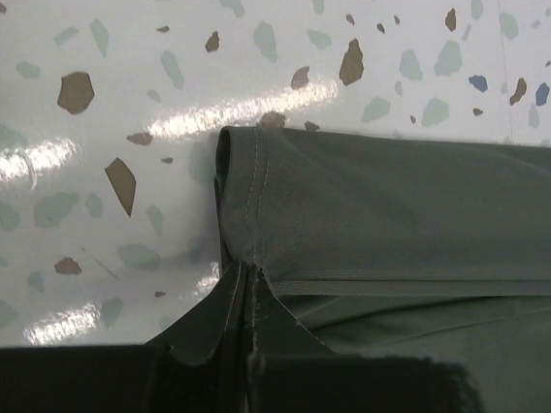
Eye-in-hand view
distance camera to the spot at pixel (x=527, y=0): 24.4 centimeters.
the spot at pixel (x=464, y=148) / the spot at pixel (x=224, y=127) distance: 15.3 centimeters.
the spot at pixel (x=224, y=127) vs the spot at pixel (x=535, y=287) closest: The spot at pixel (x=224, y=127).
front-most of the spot at pixel (x=464, y=148), the spot at pixel (x=1, y=63): The spot at pixel (x=1, y=63).
farther from lens, the spot at pixel (x=3, y=108) or the spot at pixel (x=502, y=350): The spot at pixel (x=502, y=350).
d(the spot at pixel (x=535, y=287), the spot at pixel (x=502, y=350)): 5.0 centimeters.
